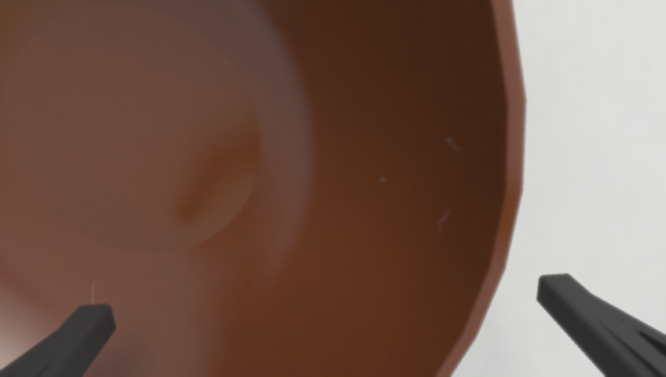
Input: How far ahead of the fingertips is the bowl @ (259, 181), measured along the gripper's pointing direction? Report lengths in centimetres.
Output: Ignoring sideways offset, the bowl @ (259, 181) is ahead of the fingertips along the tool axis by 3.1 centimetres.
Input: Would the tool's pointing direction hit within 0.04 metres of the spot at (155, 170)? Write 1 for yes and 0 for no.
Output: 0
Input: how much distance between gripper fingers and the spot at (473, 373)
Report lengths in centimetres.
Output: The Euclidean distance from the gripper fingertips to the spot at (473, 373) is 8.6 centimetres.
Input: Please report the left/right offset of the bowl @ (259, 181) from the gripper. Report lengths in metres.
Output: Taken left-right from the claw, the bowl @ (259, 181) is located 0.020 metres left.
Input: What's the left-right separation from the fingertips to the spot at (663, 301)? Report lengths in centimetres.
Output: With respect to the gripper tips, the lateral displacement of the spot at (663, 301) is 12.0 centimetres right.
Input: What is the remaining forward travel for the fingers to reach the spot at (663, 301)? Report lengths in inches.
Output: The forward offset of the spot at (663, 301) from the gripper's fingertips along the approach axis is 1.3 inches.
